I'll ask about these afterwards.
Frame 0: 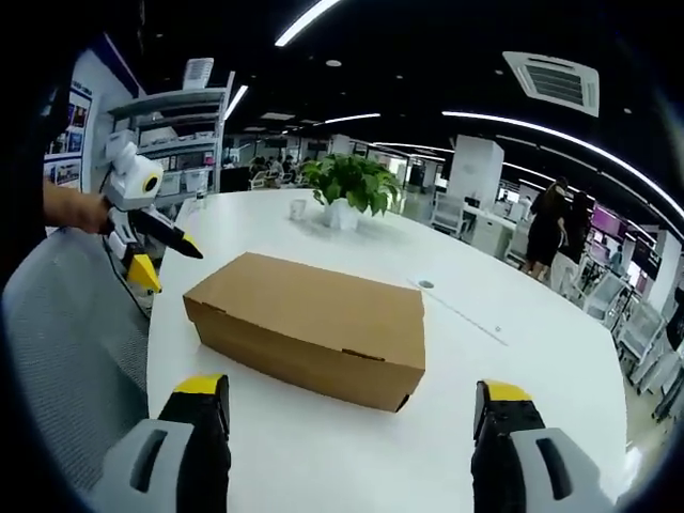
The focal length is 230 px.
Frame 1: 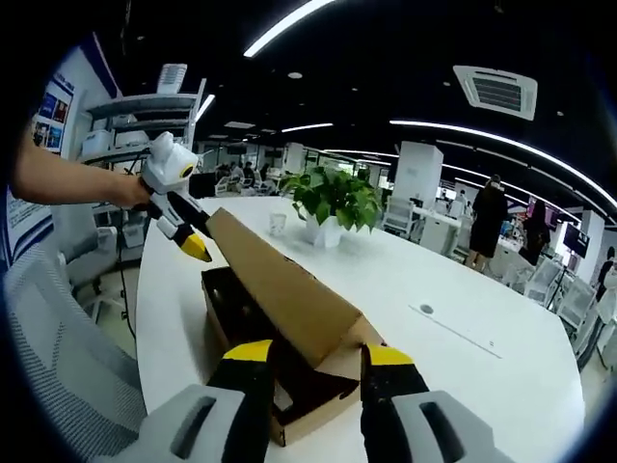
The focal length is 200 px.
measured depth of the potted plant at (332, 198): 65.4 cm
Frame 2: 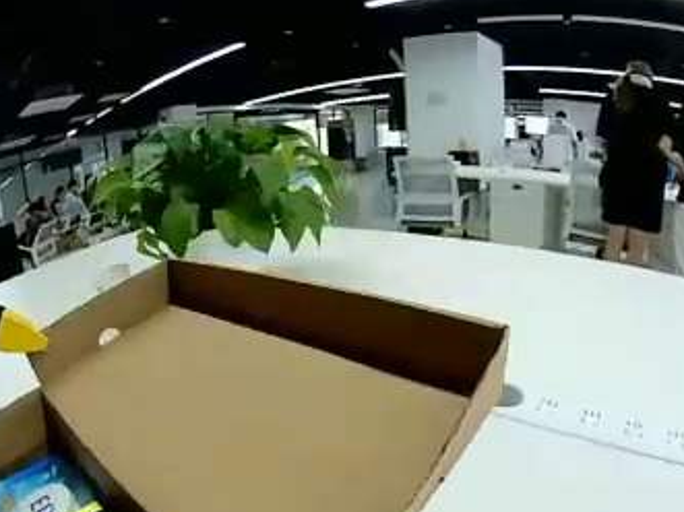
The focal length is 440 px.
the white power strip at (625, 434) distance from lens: 29.0 cm
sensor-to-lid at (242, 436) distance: 20.0 cm
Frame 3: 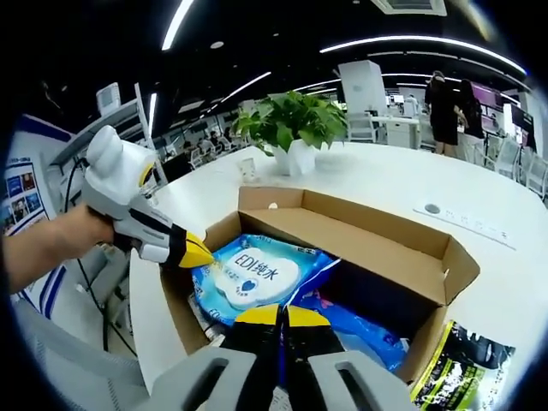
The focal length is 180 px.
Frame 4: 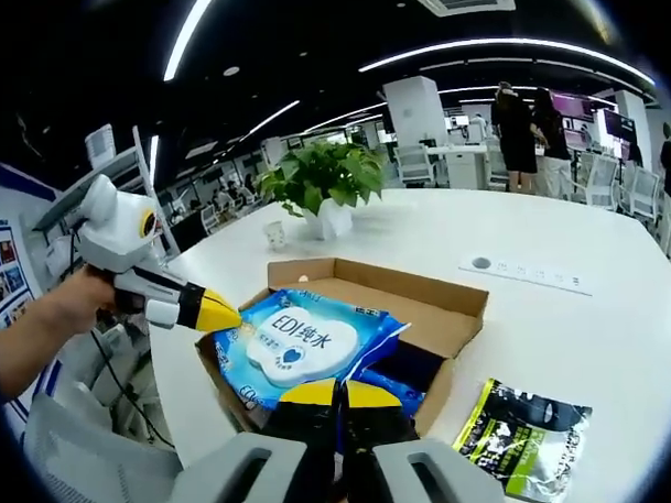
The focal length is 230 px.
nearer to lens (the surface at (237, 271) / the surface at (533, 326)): the surface at (533, 326)
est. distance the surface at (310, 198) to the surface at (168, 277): 41.9 cm
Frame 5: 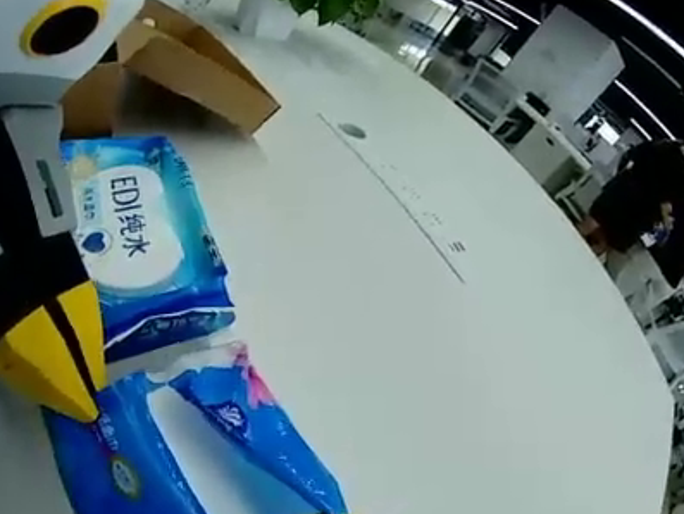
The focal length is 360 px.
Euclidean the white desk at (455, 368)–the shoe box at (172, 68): 32.3 cm
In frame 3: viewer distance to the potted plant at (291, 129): 46.9 cm
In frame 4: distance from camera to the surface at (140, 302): 14.3 cm
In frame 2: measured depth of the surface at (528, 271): 74.1 cm
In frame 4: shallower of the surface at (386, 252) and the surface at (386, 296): the surface at (386, 296)
